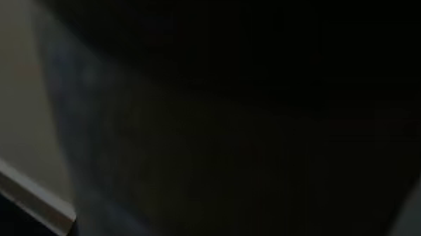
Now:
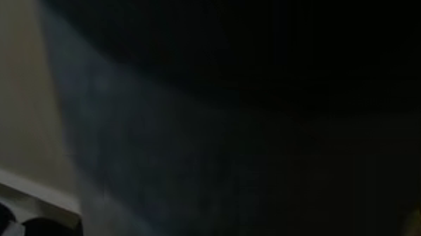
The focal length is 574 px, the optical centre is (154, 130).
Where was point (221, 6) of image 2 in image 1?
on the gripper
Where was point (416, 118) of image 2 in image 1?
on the gripper
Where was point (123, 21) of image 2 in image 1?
moved
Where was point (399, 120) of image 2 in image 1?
on the gripper
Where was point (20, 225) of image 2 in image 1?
out of view
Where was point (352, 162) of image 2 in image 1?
on the gripper
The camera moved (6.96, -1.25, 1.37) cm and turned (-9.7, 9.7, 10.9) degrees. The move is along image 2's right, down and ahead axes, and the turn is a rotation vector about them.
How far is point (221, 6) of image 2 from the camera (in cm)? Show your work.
Same point in image 1: it moves with the camera, so can't triangulate
Depth by eye ≈ 4.6 cm
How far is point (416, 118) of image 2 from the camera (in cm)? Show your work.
Same point in image 1: it moves with the camera, so can't triangulate
Depth by eye ≈ 5.0 cm
